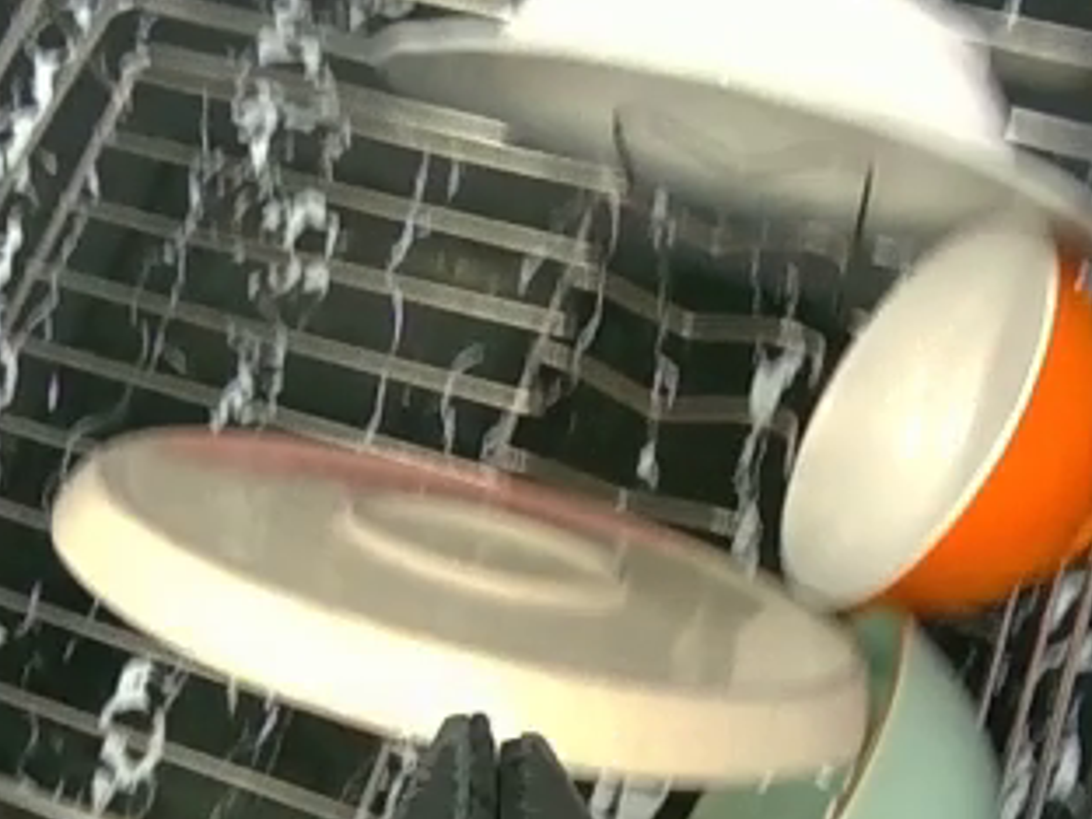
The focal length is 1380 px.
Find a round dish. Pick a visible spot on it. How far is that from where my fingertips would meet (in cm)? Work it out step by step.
Where the fingertips would meet: pixel (498, 764), depth ≈ 14.9 cm
Round dish: pixel (397, 596), depth ≈ 27.9 cm
Ahead = object depth − fingertip depth = 27.9 − 14.9 = 13.0 cm
Right of the fingertips ≈ -2.2 cm
Down from the fingertips ≈ -1.7 cm
Total distance = √(ahead² + right² + down²) = √(13.0² + (-2.2)² + (-1.7)²) = 13.3 cm
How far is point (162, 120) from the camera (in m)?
0.549
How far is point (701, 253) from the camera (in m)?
0.507
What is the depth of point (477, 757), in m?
0.131
